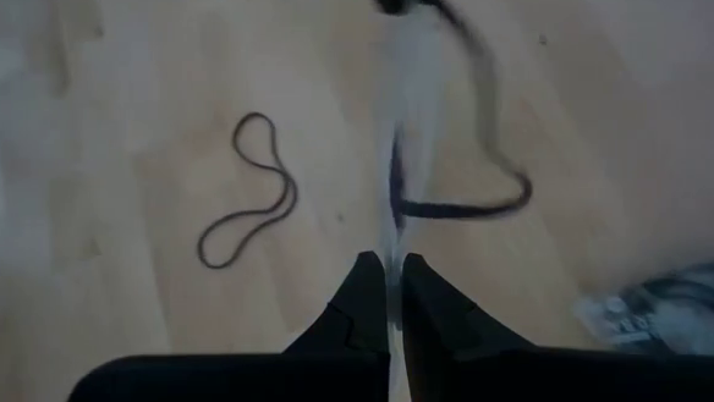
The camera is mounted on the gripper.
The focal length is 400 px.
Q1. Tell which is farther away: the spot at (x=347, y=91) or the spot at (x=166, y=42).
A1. The spot at (x=166, y=42).

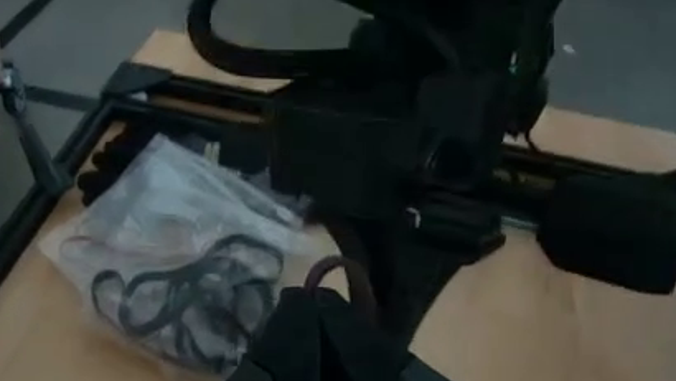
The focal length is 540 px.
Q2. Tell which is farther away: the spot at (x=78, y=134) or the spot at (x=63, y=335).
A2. The spot at (x=78, y=134).

